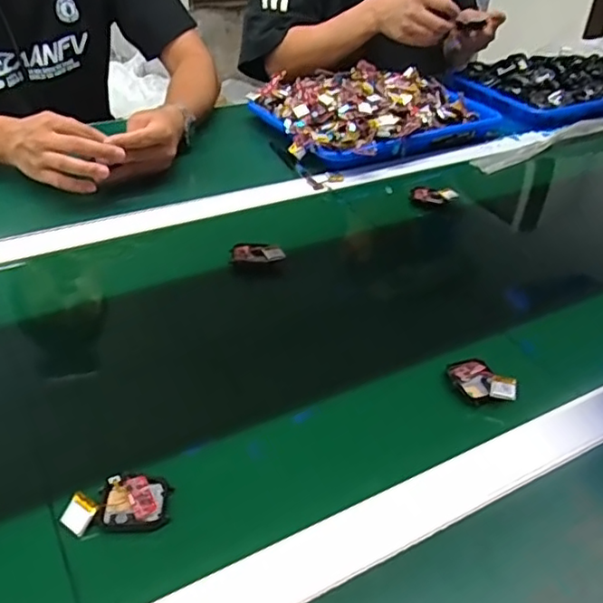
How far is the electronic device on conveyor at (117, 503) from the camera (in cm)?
40.5
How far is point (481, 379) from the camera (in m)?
0.501
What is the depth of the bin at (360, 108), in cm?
91.9
